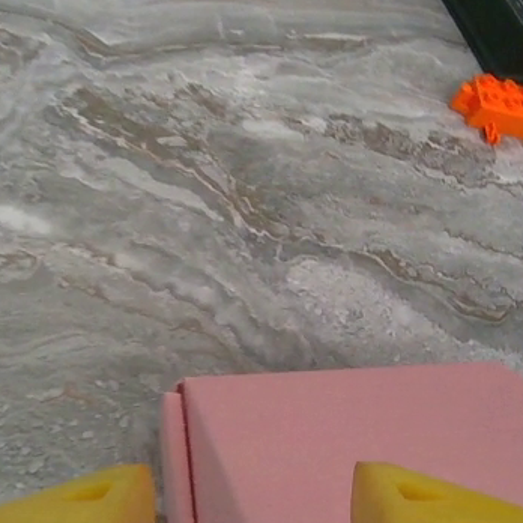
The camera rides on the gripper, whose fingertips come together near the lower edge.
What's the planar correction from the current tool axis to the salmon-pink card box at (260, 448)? Move the gripper 0.3 cm right and 5.5 cm down.
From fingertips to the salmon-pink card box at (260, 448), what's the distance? My estimate: 9.1 cm.
